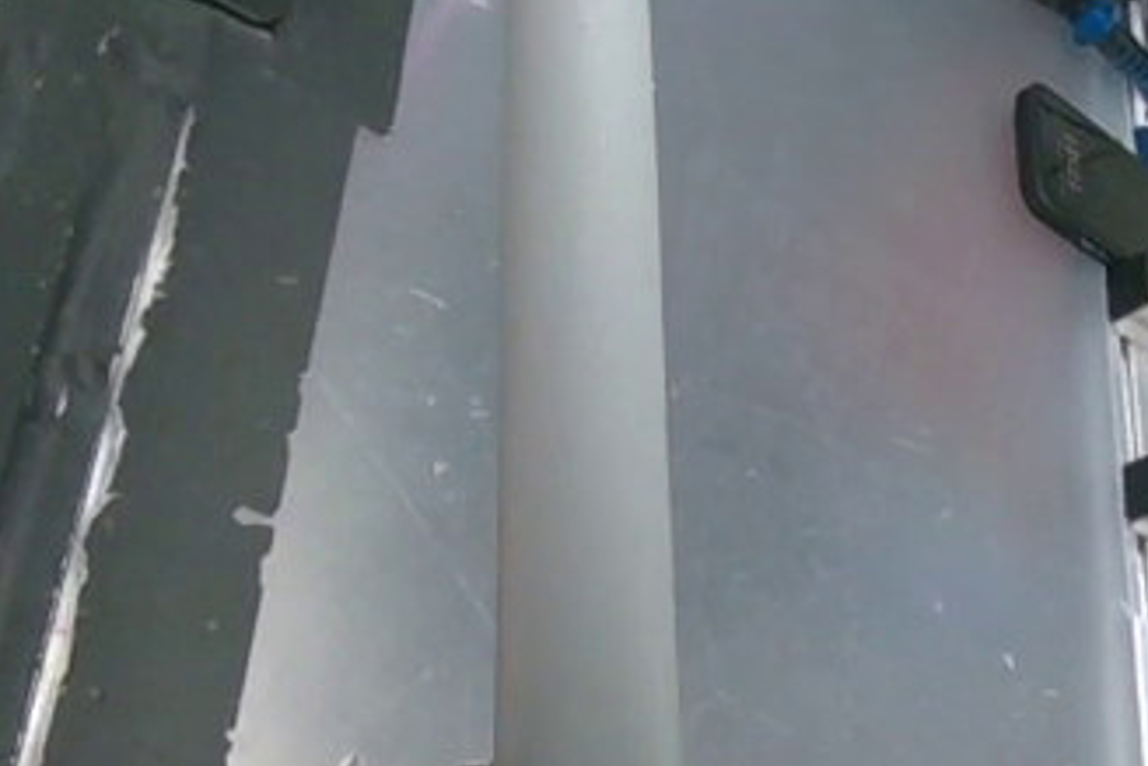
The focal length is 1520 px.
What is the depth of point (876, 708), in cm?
55.2
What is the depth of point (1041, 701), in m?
0.617
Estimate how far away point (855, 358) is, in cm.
60.7
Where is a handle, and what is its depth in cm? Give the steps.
Location: (589, 376)
Edges: (498, 435), (666, 435)
Size in the image = 666 - 498 = 168 px
Real size ≈ 1.3 cm
Depth = focal length · real size / size in the image = 1520 · 1.3 / 168 = 11.8 cm
